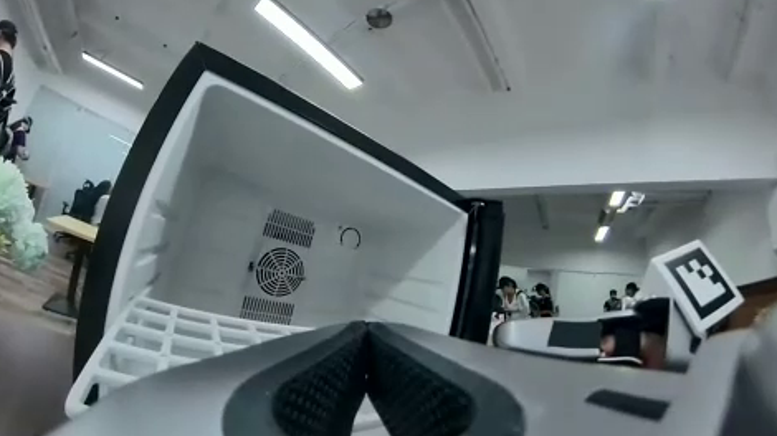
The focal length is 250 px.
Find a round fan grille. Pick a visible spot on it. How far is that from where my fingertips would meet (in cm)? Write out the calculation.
Where the fingertips would meet: at (380, 315), depth ≈ 11.0 cm
Round fan grille: at (278, 271), depth ≈ 39.9 cm
Forward = object depth - fingertip depth = 39.9 - 11.0 = 28.9 cm
Right of the fingertips ≈ -15.0 cm
Down from the fingertips ≈ 6.6 cm
Straight-line distance = sqrt(forward^2 + right^2 + down^2) = sqrt(28.9^2 + (-15.0)^2 + 6.6^2) = 33.2 cm
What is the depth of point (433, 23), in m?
2.21
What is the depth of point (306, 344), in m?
0.08
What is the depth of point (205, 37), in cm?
299.6
